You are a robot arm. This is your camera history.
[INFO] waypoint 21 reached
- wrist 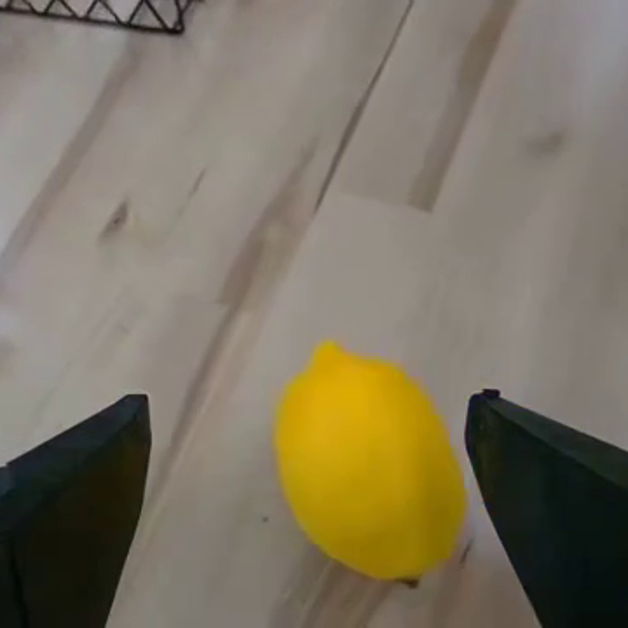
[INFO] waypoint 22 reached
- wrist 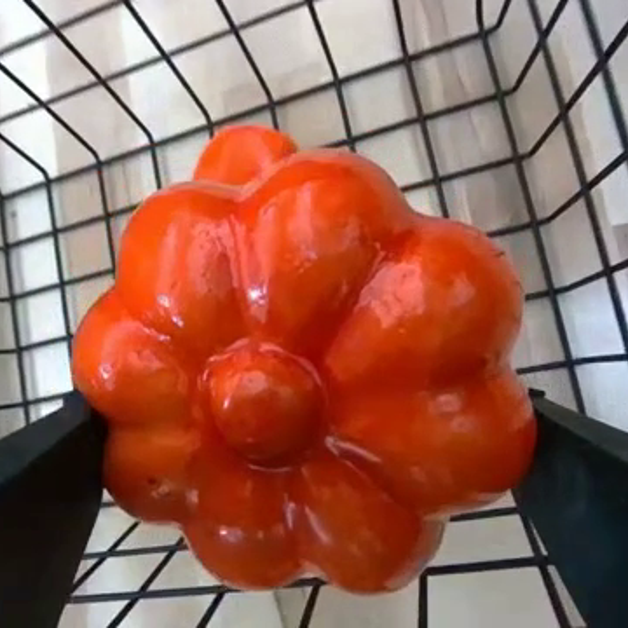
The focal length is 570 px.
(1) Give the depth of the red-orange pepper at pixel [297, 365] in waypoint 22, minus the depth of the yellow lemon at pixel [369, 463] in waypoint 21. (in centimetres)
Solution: -6.2 cm
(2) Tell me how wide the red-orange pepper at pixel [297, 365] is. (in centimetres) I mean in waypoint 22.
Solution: 7.1 cm
